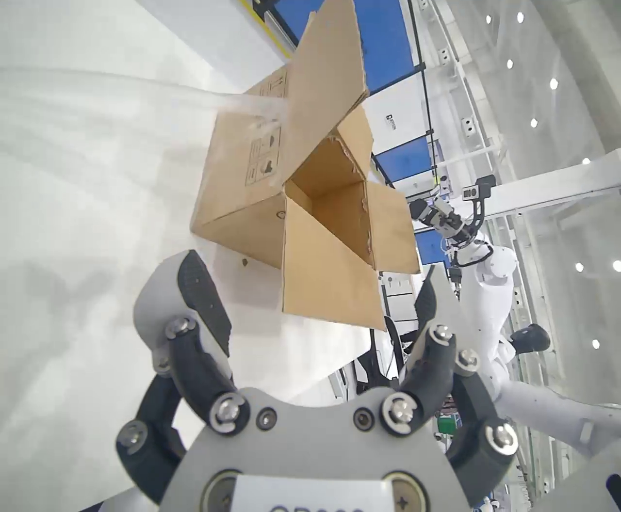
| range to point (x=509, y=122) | 6.632 m. |
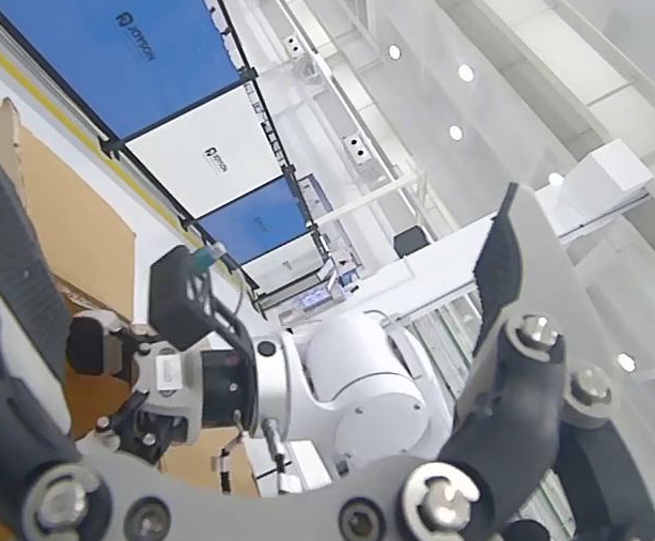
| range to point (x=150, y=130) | 3.255 m. |
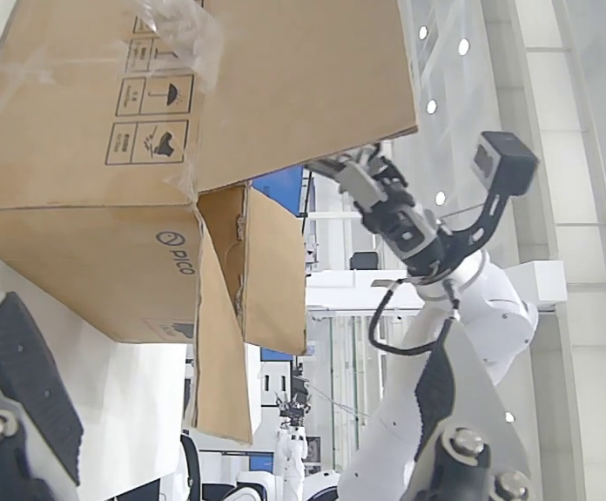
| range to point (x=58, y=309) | 0.363 m. |
